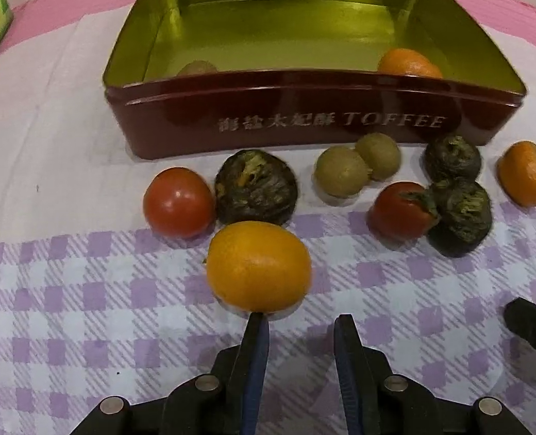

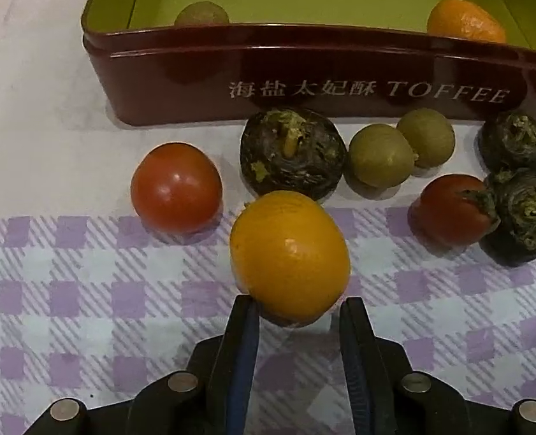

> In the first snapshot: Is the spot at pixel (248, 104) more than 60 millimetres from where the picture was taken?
Yes.
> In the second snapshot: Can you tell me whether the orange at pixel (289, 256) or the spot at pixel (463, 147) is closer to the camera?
The orange at pixel (289, 256).
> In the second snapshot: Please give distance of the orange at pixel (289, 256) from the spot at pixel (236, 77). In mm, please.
68 millimetres.
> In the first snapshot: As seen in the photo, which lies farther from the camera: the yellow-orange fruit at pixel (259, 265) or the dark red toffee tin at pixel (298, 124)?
The dark red toffee tin.
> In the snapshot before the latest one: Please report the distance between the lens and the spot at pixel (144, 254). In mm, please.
141 millimetres.
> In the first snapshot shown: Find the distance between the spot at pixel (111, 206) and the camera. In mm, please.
152 millimetres.
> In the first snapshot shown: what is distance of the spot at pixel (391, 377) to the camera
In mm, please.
73 millimetres.
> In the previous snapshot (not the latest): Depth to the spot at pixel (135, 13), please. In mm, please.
156 millimetres.
